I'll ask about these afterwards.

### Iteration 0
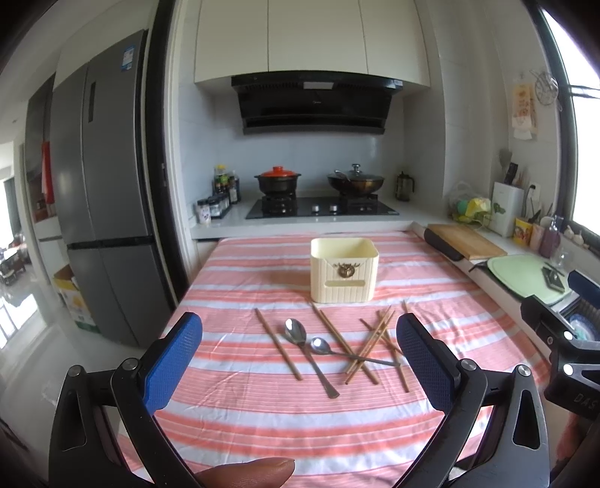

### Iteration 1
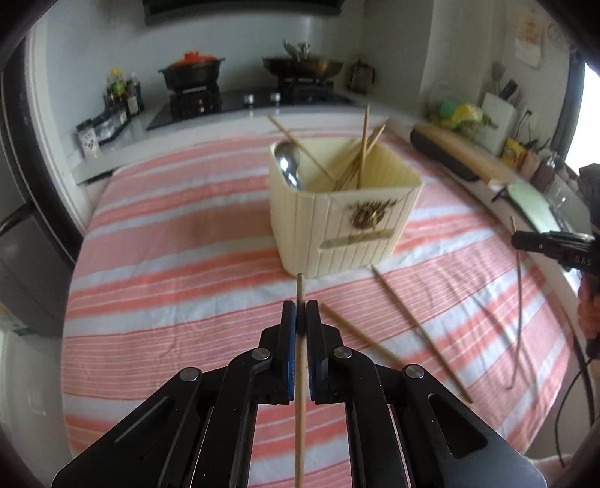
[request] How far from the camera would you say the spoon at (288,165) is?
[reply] approx. 27.9 centimetres
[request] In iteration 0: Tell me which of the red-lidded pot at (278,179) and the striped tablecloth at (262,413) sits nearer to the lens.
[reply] the striped tablecloth
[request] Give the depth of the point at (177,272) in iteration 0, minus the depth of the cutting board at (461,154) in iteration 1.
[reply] 51.1 centimetres
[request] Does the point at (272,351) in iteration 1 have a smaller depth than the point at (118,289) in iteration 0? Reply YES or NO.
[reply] YES
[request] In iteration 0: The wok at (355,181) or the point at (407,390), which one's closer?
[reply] the point at (407,390)
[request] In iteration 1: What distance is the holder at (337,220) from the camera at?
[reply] approx. 22.4 centimetres
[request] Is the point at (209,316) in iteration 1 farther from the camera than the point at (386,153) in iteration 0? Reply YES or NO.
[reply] NO
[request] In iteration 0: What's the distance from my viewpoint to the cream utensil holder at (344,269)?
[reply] approx. 52.3 centimetres
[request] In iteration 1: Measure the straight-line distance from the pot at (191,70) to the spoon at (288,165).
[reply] approx. 64.8 centimetres
